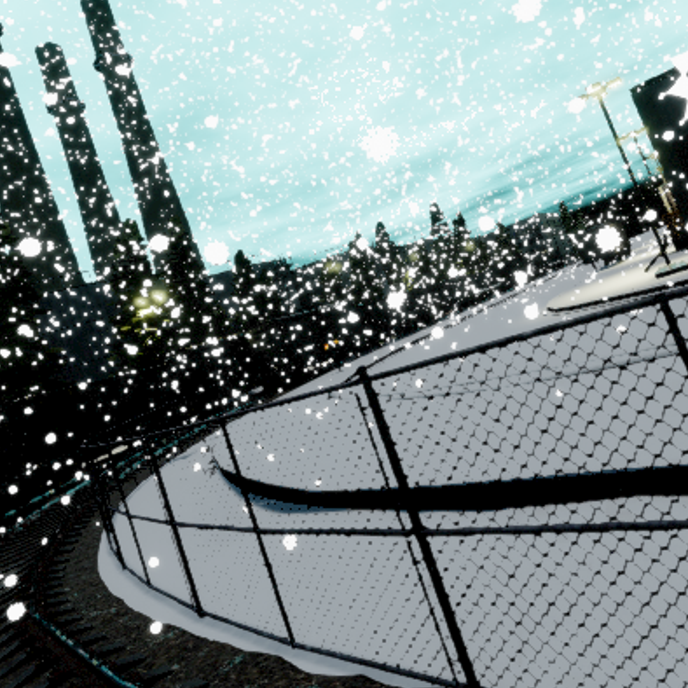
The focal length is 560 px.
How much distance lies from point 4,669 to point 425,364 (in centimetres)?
668

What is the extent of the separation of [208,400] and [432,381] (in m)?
23.4

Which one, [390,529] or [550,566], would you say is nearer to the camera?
[390,529]

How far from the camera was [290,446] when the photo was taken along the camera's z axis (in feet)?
49.9

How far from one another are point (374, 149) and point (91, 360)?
157ft

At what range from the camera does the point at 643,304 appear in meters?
2.51

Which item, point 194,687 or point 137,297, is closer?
point 194,687

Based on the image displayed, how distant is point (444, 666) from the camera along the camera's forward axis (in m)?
4.26

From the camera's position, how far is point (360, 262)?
7363cm

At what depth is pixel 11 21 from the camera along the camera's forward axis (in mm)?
7386

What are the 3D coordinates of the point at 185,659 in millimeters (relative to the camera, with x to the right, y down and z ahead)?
(-1476, 2920, 5823)

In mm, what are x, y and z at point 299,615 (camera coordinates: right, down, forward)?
(-417, 2592, 5900)

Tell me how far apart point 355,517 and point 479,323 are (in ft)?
105

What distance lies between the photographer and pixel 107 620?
7.73 metres

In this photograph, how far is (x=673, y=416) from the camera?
22.2ft

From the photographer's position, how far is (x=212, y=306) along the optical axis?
163 ft

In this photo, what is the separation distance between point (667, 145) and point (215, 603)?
23594 mm

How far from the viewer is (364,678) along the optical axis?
449 centimetres

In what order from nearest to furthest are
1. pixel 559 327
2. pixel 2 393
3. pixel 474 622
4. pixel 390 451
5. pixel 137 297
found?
pixel 559 327
pixel 390 451
pixel 474 622
pixel 2 393
pixel 137 297

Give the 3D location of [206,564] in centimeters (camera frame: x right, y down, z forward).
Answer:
(-194, 308, 860)

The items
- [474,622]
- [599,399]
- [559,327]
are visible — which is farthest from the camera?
[599,399]

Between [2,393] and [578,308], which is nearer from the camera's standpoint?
[578,308]

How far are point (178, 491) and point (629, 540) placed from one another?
13.1 metres
